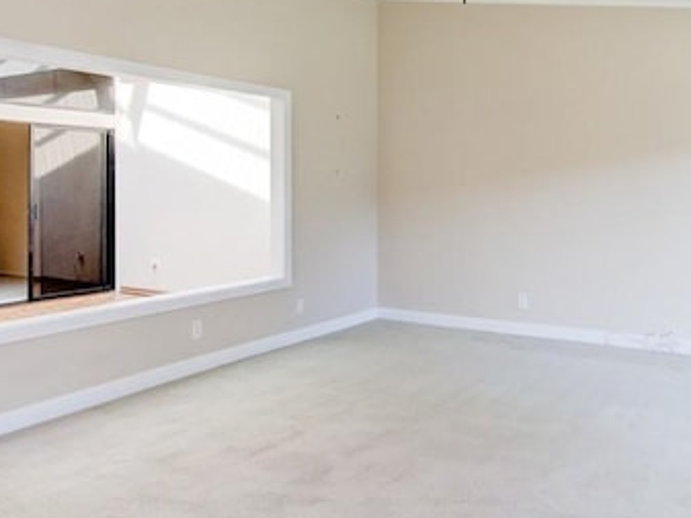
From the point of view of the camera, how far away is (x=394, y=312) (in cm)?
658

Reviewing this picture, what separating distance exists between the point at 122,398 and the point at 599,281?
145 inches

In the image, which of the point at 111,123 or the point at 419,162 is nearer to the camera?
the point at 419,162

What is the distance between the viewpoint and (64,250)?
861 cm

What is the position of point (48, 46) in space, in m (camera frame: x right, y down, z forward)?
(-1.58, -1.15, 3.81)

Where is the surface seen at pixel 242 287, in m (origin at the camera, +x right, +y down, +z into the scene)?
(-0.73, 0.20, 5.20)

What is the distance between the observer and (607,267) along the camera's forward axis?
556 cm

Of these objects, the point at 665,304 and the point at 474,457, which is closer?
the point at 474,457

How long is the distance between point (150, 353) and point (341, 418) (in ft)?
4.50

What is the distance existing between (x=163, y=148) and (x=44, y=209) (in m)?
1.52

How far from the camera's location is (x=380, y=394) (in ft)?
14.4

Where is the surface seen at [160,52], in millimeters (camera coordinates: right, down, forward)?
(-1151, -1313, 4407)

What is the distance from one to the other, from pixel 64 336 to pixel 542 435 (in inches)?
105

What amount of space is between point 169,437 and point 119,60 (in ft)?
7.12

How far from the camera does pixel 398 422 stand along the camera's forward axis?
387 centimetres

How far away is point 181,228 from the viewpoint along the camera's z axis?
329 inches

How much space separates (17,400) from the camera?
386cm

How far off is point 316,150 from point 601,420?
3139mm

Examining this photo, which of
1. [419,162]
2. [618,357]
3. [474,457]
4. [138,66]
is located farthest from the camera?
[419,162]

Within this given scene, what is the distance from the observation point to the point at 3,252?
985 centimetres

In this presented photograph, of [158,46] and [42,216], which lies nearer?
[158,46]

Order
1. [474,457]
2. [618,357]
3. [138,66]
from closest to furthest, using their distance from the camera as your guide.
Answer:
[474,457] < [138,66] < [618,357]

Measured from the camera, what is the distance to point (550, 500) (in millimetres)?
2911
